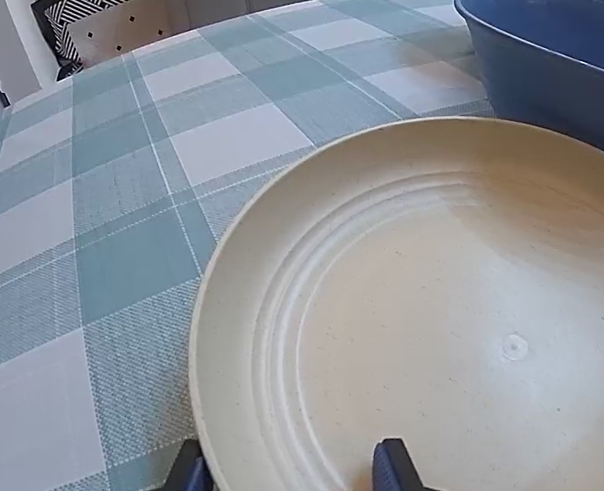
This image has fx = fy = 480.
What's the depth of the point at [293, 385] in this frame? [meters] around 0.140 m
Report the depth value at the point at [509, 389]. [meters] around 0.138 m
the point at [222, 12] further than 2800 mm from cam no
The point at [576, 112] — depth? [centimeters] around 17.6 cm
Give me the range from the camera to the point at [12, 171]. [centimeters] around 33.4 cm
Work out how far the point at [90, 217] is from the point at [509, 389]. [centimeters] around 23.9 cm
